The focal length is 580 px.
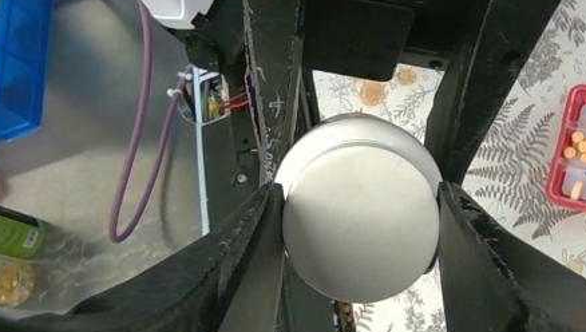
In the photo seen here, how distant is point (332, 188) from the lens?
135 mm

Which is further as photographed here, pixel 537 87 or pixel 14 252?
pixel 14 252

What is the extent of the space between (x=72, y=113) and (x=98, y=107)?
1.53 inches

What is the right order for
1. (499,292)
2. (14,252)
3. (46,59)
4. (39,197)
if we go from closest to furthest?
(499,292), (14,252), (39,197), (46,59)

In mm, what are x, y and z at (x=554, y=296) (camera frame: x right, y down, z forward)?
(34, 17, 73)

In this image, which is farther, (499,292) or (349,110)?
(349,110)

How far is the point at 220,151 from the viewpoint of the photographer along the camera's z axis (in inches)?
25.62

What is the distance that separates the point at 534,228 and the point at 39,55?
2.193ft

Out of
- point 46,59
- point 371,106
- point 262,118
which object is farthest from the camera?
point 46,59

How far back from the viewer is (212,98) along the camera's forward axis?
2.237 feet

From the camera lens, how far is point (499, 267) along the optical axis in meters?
0.086

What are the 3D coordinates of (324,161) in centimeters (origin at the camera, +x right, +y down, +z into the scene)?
(0.8, -0.1, 13.4)

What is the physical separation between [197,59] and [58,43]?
1.139 ft

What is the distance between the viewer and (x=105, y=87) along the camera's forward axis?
0.765 metres

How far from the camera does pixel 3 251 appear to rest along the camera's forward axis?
0.673m

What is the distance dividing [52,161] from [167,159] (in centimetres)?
17.2

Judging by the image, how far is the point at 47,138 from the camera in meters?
0.775

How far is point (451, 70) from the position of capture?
192mm

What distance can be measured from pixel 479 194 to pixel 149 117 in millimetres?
402

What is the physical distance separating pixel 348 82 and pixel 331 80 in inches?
0.82

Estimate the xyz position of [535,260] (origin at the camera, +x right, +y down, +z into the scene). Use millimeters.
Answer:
(39, 15, 89)

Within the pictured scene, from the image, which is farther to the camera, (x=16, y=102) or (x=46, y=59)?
(x=46, y=59)

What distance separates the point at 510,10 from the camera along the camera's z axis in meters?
0.163
